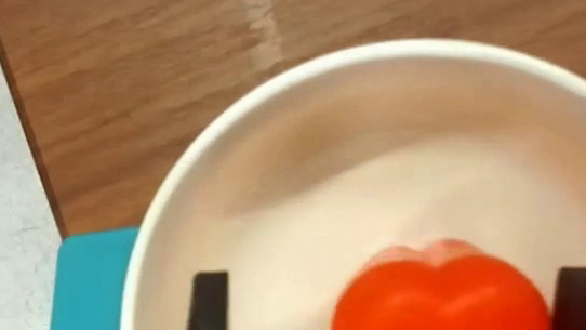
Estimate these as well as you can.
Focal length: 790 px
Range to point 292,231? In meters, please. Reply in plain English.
From the lens, point 292,231 is about 0.219 meters away.
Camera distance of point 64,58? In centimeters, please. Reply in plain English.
From where the picture was taken, point 64,58 is about 23.2 centimeters away.
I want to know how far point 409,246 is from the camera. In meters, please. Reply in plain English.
Measured from the camera, point 409,246 is 0.215 meters away.
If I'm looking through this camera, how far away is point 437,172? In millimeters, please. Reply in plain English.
From the viewpoint of this photo, point 437,172 is 215 millimeters away.
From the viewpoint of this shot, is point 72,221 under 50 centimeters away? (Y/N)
Y
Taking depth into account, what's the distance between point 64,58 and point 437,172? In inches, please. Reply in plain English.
Measured point to point, point 64,58 and point 437,172 are 4.4 inches apart.
